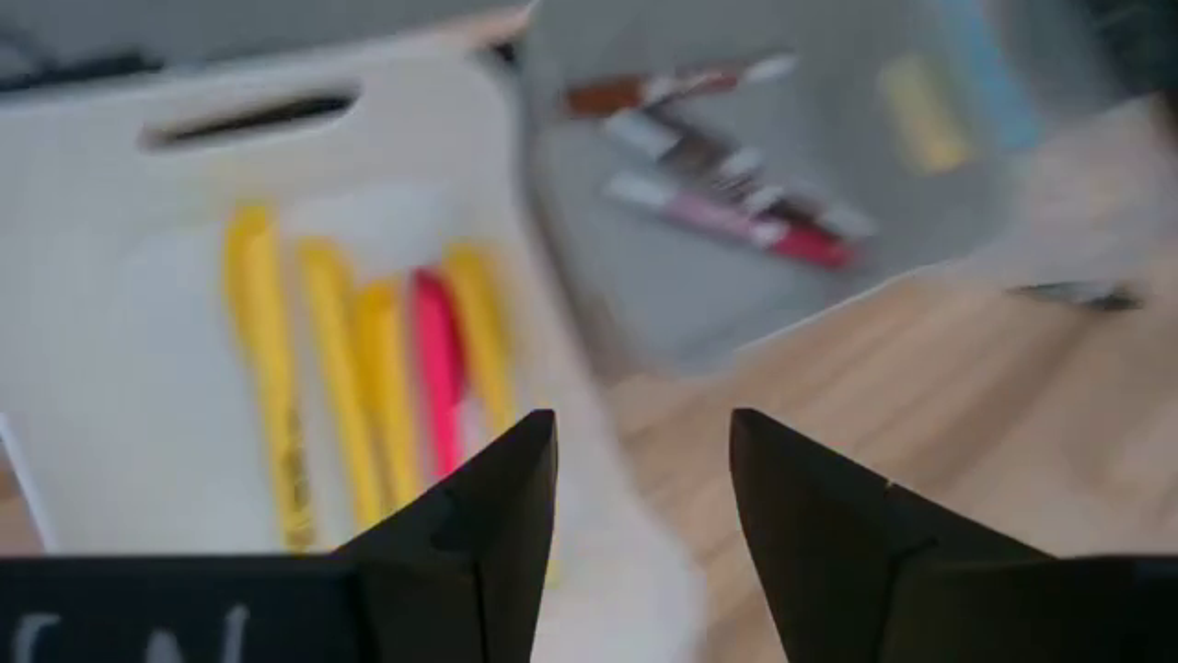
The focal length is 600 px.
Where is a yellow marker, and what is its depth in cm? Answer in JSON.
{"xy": [251, 240], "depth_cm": 20.3}
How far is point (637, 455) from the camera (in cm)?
26.1
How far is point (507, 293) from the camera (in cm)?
22.3
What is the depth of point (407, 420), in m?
0.215
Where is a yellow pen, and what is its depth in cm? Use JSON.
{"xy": [387, 369], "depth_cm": 21.3}
